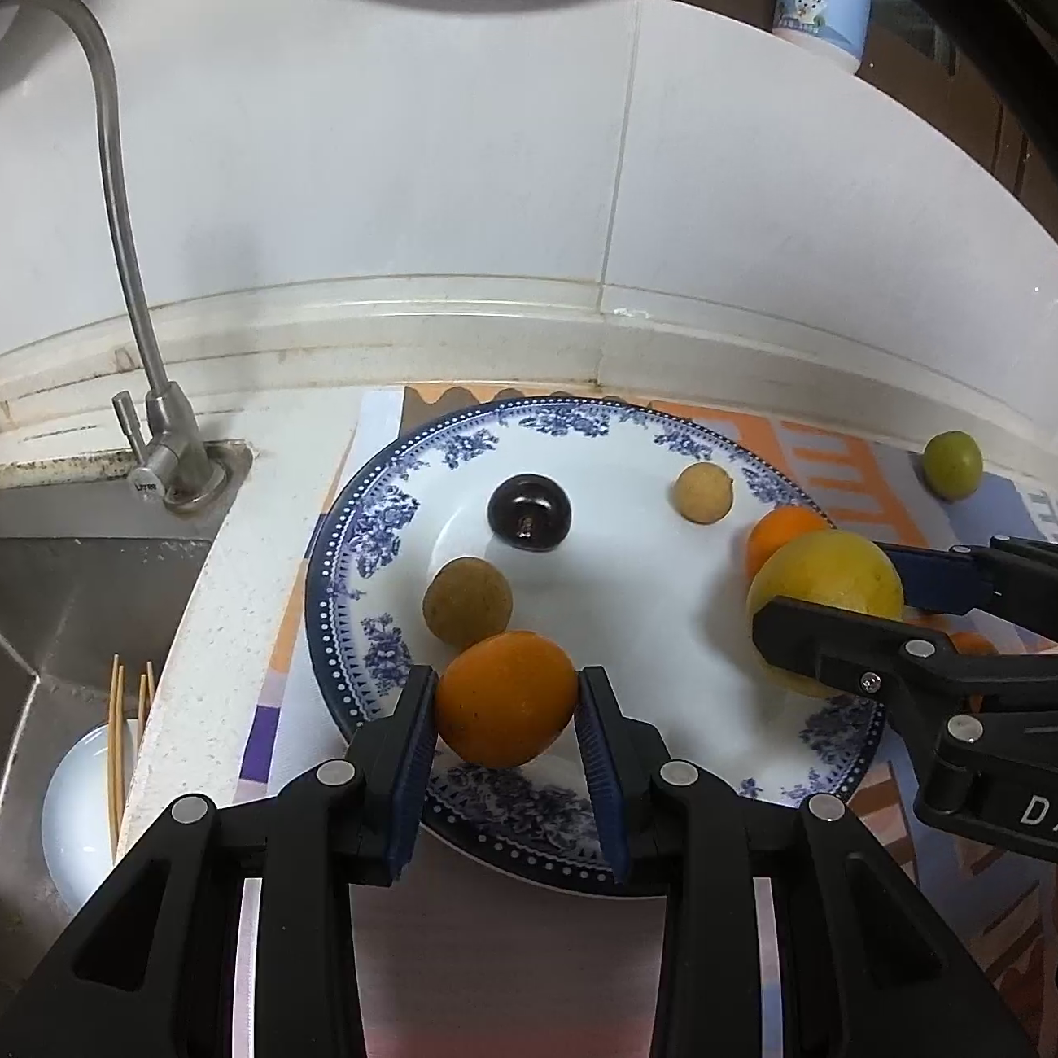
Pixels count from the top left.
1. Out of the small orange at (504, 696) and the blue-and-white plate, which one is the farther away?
the blue-and-white plate
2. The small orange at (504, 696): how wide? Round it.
3 centimeters
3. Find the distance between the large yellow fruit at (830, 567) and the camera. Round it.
12 centimeters
